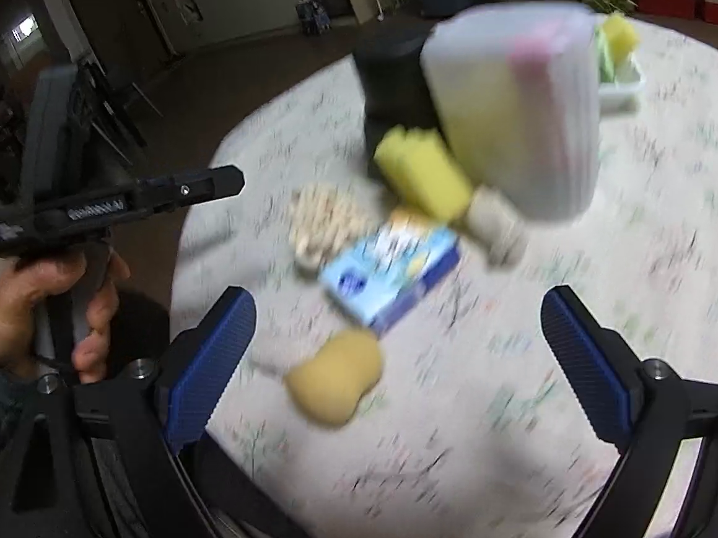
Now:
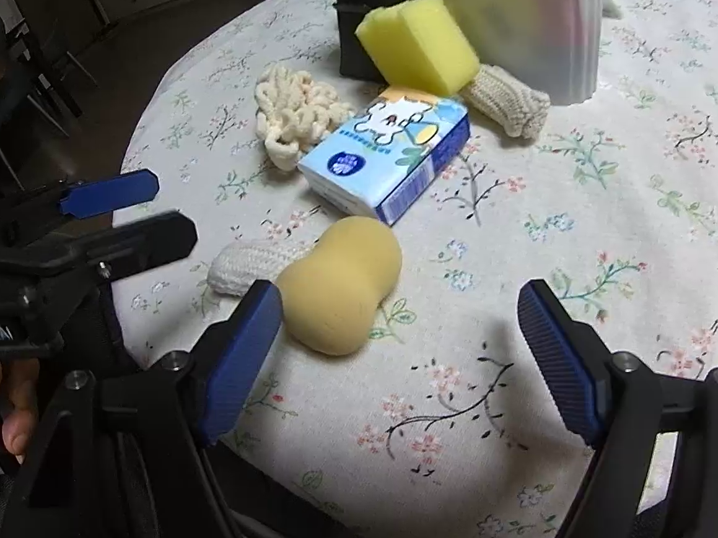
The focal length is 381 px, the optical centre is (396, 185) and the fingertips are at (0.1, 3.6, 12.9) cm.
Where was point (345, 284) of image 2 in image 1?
[336, 380]
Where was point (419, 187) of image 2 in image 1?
[410, 304]
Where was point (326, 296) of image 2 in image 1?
[321, 387]
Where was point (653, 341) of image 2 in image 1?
[570, 452]
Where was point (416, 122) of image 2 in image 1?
[411, 251]
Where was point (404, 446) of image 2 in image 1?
[363, 493]
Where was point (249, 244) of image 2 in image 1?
[278, 331]
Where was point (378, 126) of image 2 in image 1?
[381, 252]
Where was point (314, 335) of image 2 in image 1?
[311, 412]
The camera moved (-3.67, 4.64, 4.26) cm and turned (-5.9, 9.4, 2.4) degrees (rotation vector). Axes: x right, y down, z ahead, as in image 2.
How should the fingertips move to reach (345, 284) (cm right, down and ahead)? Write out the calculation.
Match in image 1: (336, 380)
Lens distortion: too large to triangulate
Estimated depth ≈ 12.6 cm
Right of the camera = (x - centre x) · depth / focal length = (345 - 396) · 12.6 / 381 = -1.7 cm
Down from the camera = (y - centre y) · depth / focal length = (284 - 185) · 12.6 / 381 = 3.3 cm
Offset = (right, down, depth) - fingertips = (-1.7, 3.3, 12.6) - (0.1, 3.6, 12.9) = (-1.8, -0.3, -0.3) cm
Between the fingers? yes
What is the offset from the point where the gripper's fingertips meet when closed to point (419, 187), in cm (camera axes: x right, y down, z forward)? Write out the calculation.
Match in image 1: (410, 304)
Lens distortion: small
With the camera's turn undone = (410, 304) rotated by (5.9, -9.4, -2.4) degrees = (352, 263)
Parallax in y = 263 - 187 = 76 px
Pixels from centre = 263 - 185 = 78 px
Depth = (focal length · move down - pixels from centre · move ahead) / parallax = (381 · 4.64 - 78 · 4.26) / 76 = (1767.84 - 332.28) / 76 = 1435.56 / 76 = 18.9 cm
Right of the camera = (x - centre x) · depth / focal length = (419 - 396) · 18.9 / 381 = 1.1 cm
Down from the camera = (y - centre y) · depth / focal length = (187 - 185) · 18.9 / 381 = 0.1 cm
Offset = (right, down, depth) - fingertips = (1.1, 0.1, 18.9) - (0.1, 3.6, 12.9) = (1.0, -3.5, 6.0) cm
Between the fingers? no
